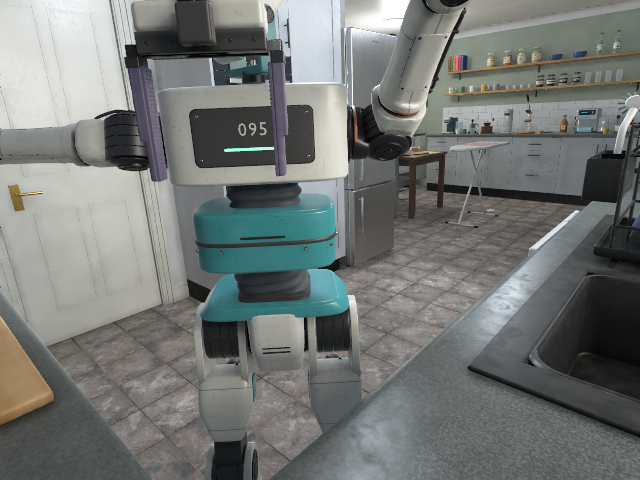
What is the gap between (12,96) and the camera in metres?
2.041

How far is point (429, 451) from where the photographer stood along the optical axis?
400mm

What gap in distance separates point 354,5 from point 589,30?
3112 millimetres

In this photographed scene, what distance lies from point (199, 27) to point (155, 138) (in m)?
0.128

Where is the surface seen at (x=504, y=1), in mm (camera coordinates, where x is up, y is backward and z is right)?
(2715, -4520, 2101)

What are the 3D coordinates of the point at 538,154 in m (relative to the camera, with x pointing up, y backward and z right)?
(1.153, -5.353, 2.946)

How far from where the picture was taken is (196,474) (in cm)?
146.5

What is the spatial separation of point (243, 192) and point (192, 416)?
4.579ft

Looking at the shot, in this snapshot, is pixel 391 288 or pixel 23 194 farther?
pixel 391 288

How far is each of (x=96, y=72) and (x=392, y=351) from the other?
232.0cm

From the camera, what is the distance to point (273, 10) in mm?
672

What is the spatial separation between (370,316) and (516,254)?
177.8 centimetres

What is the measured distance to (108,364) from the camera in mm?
2166

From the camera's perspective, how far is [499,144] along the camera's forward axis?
445.5cm

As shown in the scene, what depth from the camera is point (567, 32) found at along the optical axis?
17.105 feet

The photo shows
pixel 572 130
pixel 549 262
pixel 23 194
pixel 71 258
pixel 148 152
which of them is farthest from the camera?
pixel 572 130

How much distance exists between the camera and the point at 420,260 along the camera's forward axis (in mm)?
3505

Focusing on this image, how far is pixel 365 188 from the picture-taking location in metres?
3.251

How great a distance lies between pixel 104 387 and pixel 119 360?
0.235 meters

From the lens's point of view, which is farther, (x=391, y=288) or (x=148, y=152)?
(x=391, y=288)

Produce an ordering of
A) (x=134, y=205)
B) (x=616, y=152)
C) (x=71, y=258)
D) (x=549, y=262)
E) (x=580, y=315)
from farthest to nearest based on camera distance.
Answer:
(x=134, y=205)
(x=71, y=258)
(x=616, y=152)
(x=549, y=262)
(x=580, y=315)

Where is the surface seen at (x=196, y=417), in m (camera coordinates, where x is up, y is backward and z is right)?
(-0.782, -1.749, -0.544)

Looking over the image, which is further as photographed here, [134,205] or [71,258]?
[134,205]
